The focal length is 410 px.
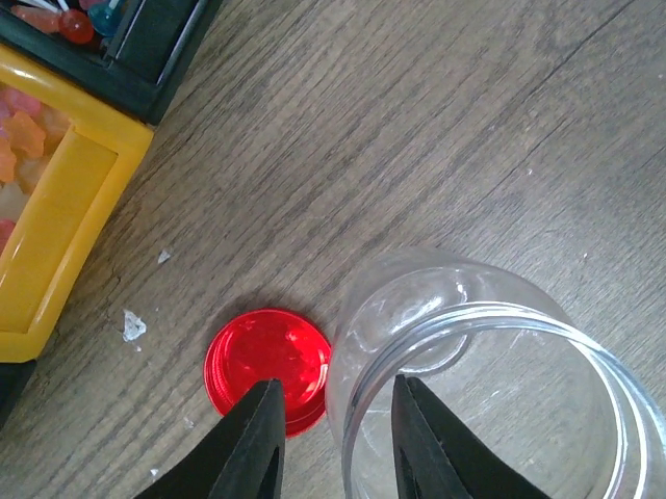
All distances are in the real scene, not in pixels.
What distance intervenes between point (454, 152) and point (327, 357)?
118 mm

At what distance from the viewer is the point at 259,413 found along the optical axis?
72 mm

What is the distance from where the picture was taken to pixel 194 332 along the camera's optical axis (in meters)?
0.210

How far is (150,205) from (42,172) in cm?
5.4

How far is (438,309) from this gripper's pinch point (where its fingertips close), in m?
0.110

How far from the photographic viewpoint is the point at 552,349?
0.199 meters

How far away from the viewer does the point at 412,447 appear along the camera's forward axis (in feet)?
0.245

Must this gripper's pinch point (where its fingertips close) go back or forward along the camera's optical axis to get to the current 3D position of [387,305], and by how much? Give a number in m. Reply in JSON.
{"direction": "forward", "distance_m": 0.104}

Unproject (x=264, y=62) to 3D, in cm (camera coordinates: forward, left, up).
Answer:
(19.7, 3.5, 9.2)

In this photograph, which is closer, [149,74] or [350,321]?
[149,74]

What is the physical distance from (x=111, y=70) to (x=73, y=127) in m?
0.027

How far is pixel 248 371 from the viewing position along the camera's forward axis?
20.6cm

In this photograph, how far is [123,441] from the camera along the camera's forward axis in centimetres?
21.7

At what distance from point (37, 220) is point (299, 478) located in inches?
6.83

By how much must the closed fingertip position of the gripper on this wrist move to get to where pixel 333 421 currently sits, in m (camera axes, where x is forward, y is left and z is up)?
(0.113, 0.003, -0.051)

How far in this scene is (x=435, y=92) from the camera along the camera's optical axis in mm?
194

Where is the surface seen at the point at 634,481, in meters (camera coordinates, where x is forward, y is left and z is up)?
(0.200, -0.147, -0.113)

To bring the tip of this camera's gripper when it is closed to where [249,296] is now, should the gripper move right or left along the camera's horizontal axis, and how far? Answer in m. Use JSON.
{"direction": "left", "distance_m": 0.045}

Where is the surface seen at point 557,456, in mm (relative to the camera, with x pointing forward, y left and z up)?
(204, -111, -103)

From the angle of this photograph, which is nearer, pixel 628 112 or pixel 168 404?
pixel 628 112

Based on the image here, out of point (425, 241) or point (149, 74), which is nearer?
point (149, 74)

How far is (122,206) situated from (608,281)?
244 millimetres

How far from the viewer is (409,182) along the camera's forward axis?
0.198 metres

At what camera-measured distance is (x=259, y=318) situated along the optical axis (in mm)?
199

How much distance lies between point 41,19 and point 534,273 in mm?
259
